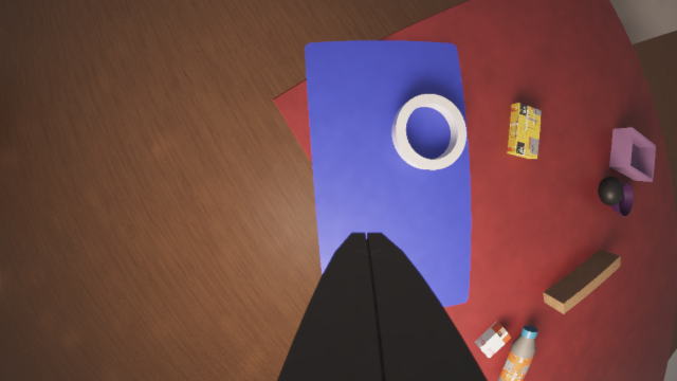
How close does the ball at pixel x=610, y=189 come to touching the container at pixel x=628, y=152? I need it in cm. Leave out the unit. 2.8
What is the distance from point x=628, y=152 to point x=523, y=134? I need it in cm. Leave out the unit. 27.8
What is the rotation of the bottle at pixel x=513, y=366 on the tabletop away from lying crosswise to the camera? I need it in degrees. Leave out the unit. 82
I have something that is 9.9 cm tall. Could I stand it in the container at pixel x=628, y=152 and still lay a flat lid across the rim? No.
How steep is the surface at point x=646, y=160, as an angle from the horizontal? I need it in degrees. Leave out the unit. 90
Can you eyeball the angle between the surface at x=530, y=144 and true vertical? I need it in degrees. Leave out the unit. 90
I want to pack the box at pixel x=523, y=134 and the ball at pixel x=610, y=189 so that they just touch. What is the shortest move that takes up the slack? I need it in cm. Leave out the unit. 18.7
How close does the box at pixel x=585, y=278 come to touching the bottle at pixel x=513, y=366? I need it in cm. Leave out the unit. 4.8
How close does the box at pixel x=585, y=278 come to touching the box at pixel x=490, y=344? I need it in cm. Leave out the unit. 9.6
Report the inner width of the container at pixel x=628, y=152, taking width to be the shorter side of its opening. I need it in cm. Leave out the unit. 7.0
